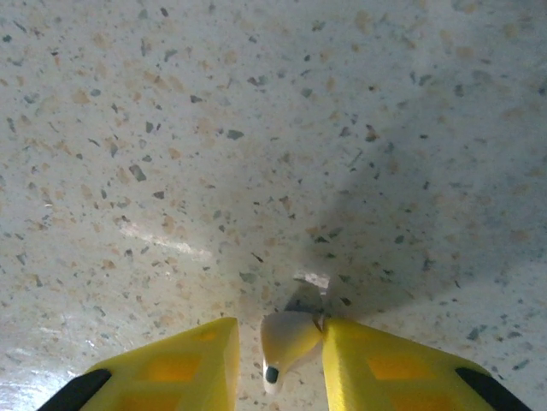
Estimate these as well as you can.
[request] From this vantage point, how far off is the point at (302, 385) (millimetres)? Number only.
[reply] 106
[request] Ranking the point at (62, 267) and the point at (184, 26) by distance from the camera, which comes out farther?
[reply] point at (62, 267)
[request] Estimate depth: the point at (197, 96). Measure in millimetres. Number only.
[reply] 76
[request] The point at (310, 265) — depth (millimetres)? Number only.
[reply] 88
